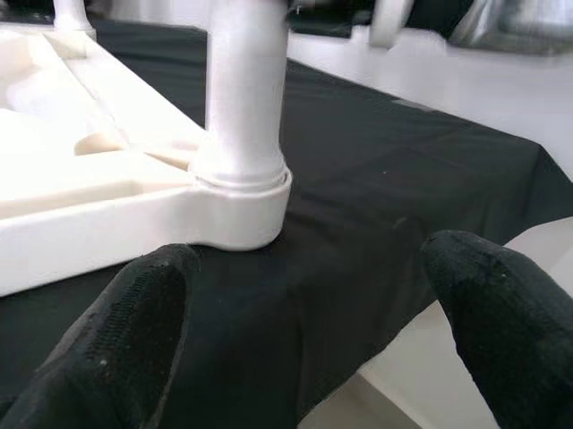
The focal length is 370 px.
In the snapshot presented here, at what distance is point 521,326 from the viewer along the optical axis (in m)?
0.064

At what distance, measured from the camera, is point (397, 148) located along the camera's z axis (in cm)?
41.3

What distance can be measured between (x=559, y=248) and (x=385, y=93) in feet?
1.167

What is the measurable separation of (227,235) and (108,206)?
6.5 cm

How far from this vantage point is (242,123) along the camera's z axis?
18.9 cm

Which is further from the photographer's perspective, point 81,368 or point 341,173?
point 341,173

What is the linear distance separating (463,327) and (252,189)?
14.1 cm

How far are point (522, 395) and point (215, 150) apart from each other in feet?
0.556

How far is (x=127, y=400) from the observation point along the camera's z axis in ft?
0.198

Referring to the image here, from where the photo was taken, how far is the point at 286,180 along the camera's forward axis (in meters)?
0.221

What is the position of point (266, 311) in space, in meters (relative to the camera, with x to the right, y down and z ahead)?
(-0.013, 0.051, 0.189)

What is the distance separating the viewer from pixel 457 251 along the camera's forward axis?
86mm

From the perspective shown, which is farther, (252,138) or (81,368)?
(252,138)

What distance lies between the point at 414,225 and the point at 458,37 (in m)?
0.162

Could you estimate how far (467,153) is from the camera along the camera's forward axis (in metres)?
0.430

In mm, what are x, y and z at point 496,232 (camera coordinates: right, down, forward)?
(235, 23, 417)

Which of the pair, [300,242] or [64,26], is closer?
[300,242]

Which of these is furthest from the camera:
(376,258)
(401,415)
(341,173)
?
(401,415)

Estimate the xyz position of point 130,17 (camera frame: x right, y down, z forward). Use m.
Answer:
(-0.514, -0.625, 1.159)

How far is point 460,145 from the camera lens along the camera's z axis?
1.484 feet

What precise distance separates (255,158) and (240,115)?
0.080 ft

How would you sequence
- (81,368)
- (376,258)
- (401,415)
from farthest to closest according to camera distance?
(401,415) > (376,258) > (81,368)

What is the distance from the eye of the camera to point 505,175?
0.405 m
